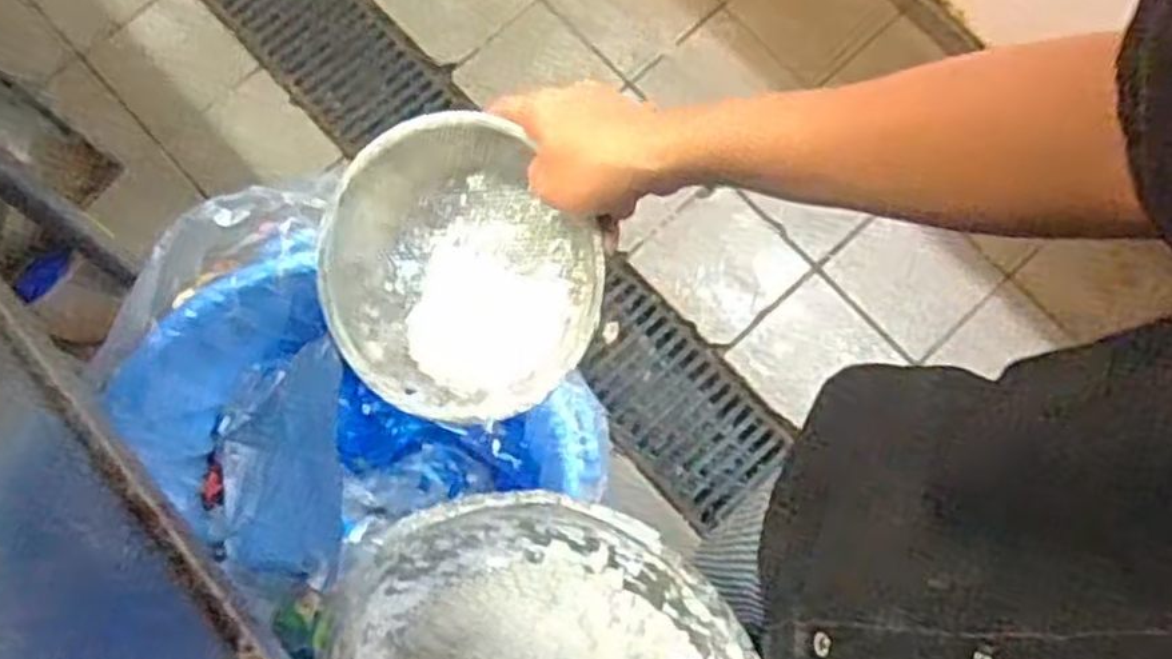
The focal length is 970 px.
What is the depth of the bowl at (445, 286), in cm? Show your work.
Endpoints: (460, 110), (460, 424)
Real span ≈ 21.0 cm
Span in the image = 424 - 110 = 314 px
Depth = focal length * real span / span in the image = 970 * 21.0 / 314 = 64.9 cm
